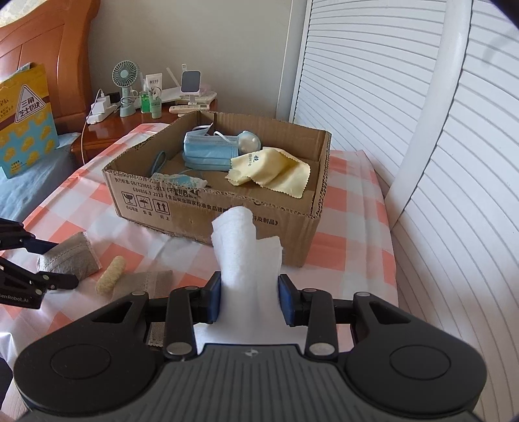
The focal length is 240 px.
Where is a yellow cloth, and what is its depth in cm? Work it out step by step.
Position in the image: (276, 170)
Edge pixels: (231, 161), (308, 177)
Span in the image = √((308 − 231)² + (177 − 161)²) = 79 px
Physical span ≈ 11.8 cm
Distance from the camera = focal length × physical span / span in the image = 240 × 11.8 / 79 = 35.8 cm
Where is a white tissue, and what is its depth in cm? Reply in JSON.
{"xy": [251, 317], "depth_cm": 11.5}
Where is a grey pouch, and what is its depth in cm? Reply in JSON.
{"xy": [74, 257], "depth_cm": 22.0}
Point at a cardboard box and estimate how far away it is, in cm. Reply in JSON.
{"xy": [164, 207], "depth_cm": 25.4}
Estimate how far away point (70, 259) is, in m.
0.218
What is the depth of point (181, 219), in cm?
26.0
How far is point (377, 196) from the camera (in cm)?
37.8
